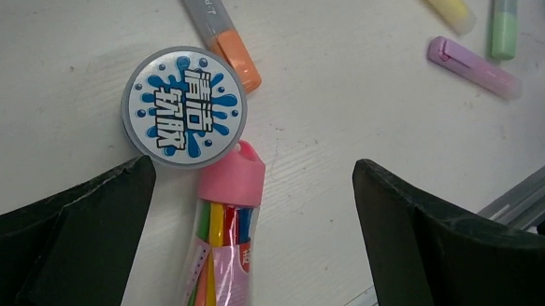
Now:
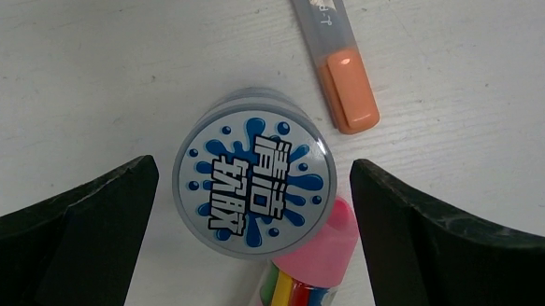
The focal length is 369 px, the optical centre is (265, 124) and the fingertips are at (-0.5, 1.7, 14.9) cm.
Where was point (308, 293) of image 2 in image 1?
[237, 214]
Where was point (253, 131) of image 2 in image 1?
[182, 66]
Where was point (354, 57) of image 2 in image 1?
[235, 36]
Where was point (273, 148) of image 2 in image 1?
[198, 78]
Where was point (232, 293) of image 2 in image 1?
[169, 256]
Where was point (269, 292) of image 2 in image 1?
[206, 225]
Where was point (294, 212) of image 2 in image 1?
[221, 124]
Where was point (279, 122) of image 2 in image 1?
[200, 58]
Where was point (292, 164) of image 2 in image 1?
[213, 88]
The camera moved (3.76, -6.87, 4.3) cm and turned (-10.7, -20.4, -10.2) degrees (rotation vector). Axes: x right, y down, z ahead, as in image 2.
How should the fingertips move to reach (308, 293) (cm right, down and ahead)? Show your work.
Same point in image 1: (237, 214)
Lens distortion: small
Without the rotation = (237, 214) rotated by (10.7, 20.4, 10.2) degrees = (360, 150)
Disparity in y = 150 - 293 = -143 px
Pixels from centre = 150 - 124 = 26 px
Depth = (focal length * move down - pixels from centre * move ahead) / disparity = (369 * (-6.87) - 26 * 4.3) / (-143) = (-2535.03 - 111.8) / (-143) = -2646.83 / (-143) = 18.5 cm
Right of the camera = (x - centre x) * depth / focal length = (308 - 265) * 18.5 / 369 = 2.2 cm
Down from the camera = (y - centre y) * depth / focal length = (293 - 124) * 18.5 / 369 = 8.5 cm
From the fingertips = (right, down, depth) - fingertips = (2.2, 8.5, 18.5) - (-0.5, 1.7, 14.9) = (2.7, 6.8, 3.6) cm
Between the fingers? no
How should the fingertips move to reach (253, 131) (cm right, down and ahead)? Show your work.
Same point in image 1: (182, 66)
Lens distortion: small
Without the rotation = (182, 66) rotated by (10.7, 20.4, 10.2) degrees = (332, -10)
Disparity in y = -10 - 131 = -141 px
Pixels from centre = -10 - 124 = -134 px
Depth = (focal length * move down - pixels from centre * move ahead) / disparity = (369 * (-6.87) - (-134) * 4.3) / (-141) = (-2535.03 - (-576.2)) / (-141) = -1958.83 / (-141) = 13.9 cm
Right of the camera = (x - centre x) * depth / focal length = (253 - 265) * 13.9 / 369 = -0.5 cm
Down from the camera = (y - centre y) * depth / focal length = (131 - 124) * 13.9 / 369 = 0.3 cm
From the fingertips = (right, down, depth) - fingertips = (-0.5, 0.3, 13.9) - (-0.5, 1.7, 14.9) = (0.0, -1.4, -1.0) cm
Between the fingers? maybe
